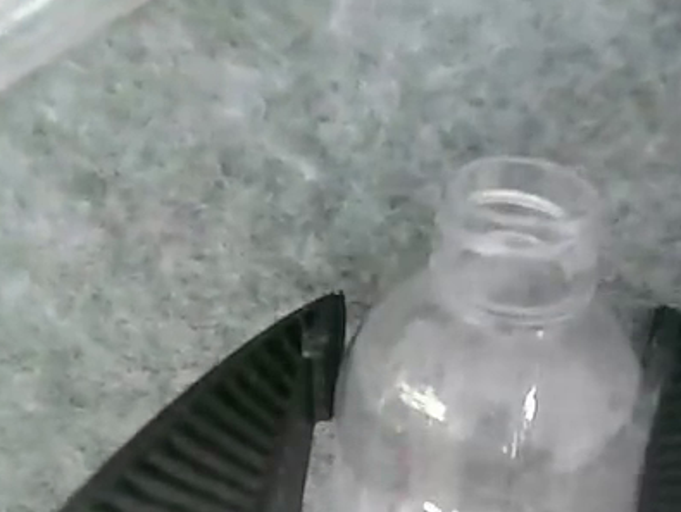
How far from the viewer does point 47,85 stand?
4.62 inches

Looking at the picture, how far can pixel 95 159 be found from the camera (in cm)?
12.2

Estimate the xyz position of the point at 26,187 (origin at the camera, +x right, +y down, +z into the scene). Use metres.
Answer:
(-0.048, -0.011, 0.126)

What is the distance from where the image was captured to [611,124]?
0.11 meters

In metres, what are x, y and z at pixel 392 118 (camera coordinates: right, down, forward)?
(0.007, -0.020, 0.111)

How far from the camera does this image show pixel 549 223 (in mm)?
111

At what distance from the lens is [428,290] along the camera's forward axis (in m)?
0.12

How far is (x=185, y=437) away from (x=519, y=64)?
0.07 meters

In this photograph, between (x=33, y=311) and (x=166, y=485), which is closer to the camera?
(x=166, y=485)

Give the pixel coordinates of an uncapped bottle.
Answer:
(483,397)

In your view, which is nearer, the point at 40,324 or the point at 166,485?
the point at 166,485

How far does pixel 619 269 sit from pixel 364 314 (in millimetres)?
40

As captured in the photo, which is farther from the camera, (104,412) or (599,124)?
(104,412)

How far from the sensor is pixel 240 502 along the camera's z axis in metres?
0.10

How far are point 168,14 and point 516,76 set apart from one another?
4.9 cm

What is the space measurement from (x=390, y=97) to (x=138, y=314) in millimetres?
58

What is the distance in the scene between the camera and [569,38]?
0.333 ft

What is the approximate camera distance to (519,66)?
0.10 meters
